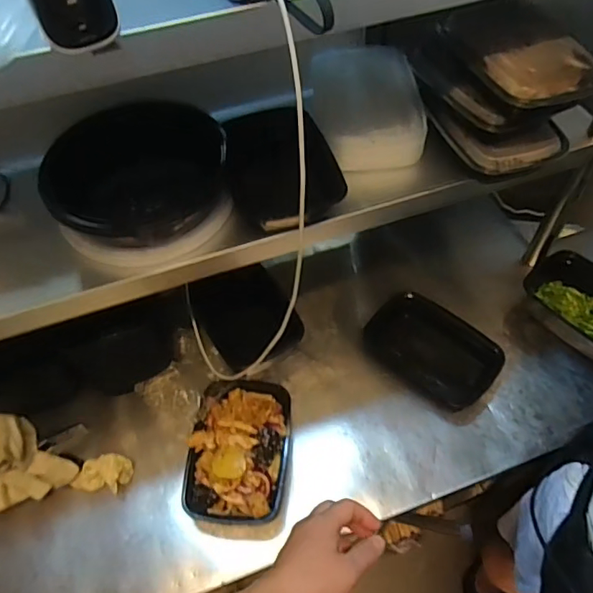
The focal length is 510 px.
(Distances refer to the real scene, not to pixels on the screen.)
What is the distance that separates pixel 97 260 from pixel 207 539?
416mm

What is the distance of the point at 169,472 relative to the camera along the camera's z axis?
2.545ft

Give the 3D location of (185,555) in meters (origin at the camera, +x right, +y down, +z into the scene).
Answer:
(-0.156, 0.363, 0.720)

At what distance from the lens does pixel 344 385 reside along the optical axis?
33.58 inches

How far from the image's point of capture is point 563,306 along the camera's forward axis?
2.971 feet

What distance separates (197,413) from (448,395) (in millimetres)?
400

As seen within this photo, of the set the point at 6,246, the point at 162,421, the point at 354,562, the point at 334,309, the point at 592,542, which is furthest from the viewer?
the point at 334,309

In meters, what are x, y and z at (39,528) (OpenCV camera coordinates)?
(-0.374, 0.337, 0.748)

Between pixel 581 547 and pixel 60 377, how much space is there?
2.527ft

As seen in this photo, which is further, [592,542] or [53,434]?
[53,434]

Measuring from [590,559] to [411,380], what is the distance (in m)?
0.344

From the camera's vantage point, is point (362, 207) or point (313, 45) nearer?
point (362, 207)

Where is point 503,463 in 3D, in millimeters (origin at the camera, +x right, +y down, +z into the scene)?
(314, 253, 780)

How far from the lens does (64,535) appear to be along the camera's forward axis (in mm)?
741

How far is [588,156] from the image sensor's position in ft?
2.589

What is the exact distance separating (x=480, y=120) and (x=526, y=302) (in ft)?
1.363

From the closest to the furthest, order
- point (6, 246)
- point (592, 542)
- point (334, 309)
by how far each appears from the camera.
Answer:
point (592, 542), point (6, 246), point (334, 309)

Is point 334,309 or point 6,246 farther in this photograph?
point 334,309

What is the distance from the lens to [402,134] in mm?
702

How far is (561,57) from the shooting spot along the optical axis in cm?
60.7

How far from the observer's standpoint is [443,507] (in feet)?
4.196

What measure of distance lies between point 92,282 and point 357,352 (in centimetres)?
46.0

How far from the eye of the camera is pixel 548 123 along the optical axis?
0.701 meters
